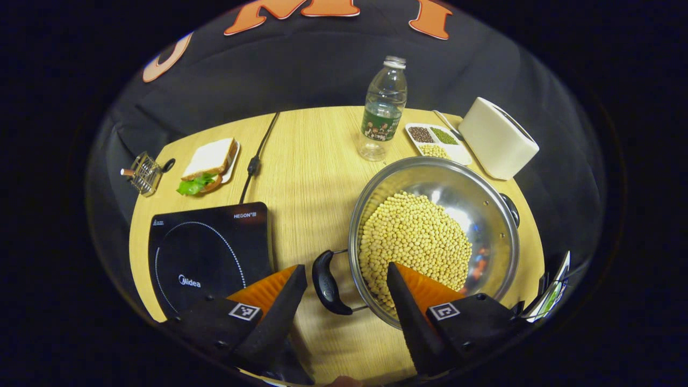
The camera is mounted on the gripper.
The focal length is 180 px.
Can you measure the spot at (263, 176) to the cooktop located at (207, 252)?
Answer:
Approximately 7.2 inches.
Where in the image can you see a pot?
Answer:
(433, 238)
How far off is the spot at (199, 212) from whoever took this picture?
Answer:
Approximately 7.5 inches.
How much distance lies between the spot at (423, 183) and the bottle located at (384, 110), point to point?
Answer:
Approximately 5.5 inches.
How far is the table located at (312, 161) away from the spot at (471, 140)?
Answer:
Approximately 16.4 inches.
